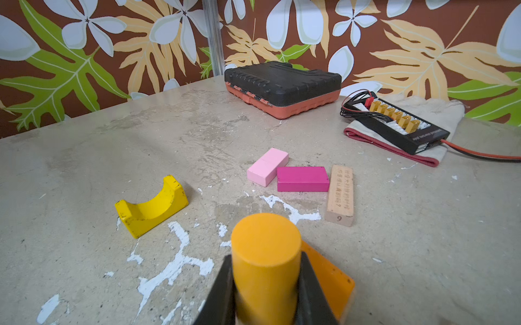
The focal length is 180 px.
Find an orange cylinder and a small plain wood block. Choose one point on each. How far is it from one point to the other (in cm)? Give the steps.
Orange cylinder: pixel (266, 241), depth ≈ 7.3 cm
Small plain wood block: pixel (340, 202), depth ≈ 18.8 cm
Gap in the image plane ≈ 8.0 cm
Depth gap = 18.8 - 7.3 = 11.5 cm
Total distance = √(gap in the image plane² + depth gap²) = √(8.0² + 11.5²) = 14.0 cm
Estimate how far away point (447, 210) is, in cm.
19.2
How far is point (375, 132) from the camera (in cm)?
30.0
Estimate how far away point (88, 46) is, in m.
0.454
